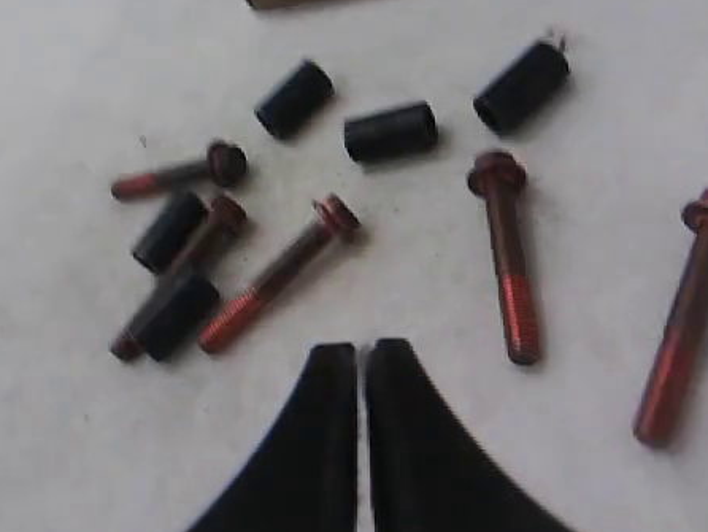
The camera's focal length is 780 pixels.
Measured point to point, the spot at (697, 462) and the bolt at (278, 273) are 0.144 m apart.
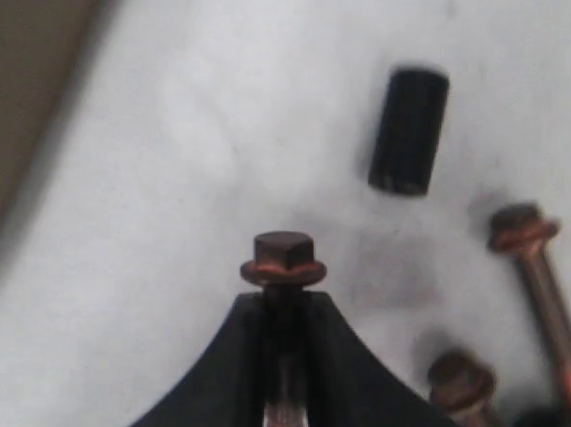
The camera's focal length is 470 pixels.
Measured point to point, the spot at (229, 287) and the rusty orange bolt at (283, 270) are 0.046 m apart.
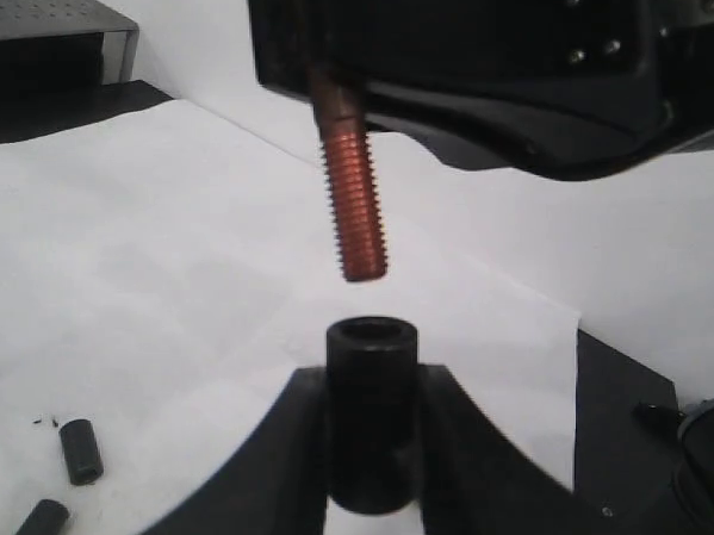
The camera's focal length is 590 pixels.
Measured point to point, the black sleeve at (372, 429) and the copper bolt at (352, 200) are 0.040 m apart.
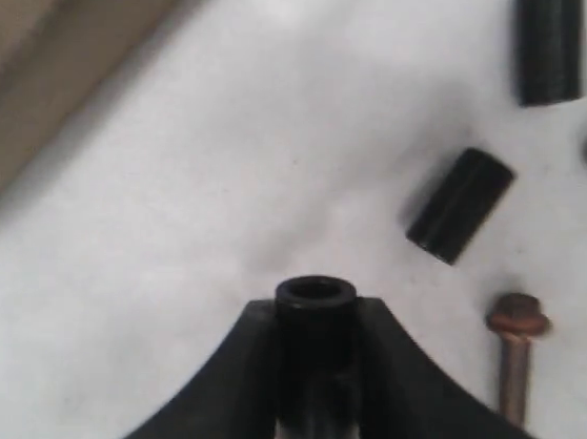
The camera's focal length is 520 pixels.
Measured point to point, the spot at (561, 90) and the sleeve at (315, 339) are 0.143 m apart.
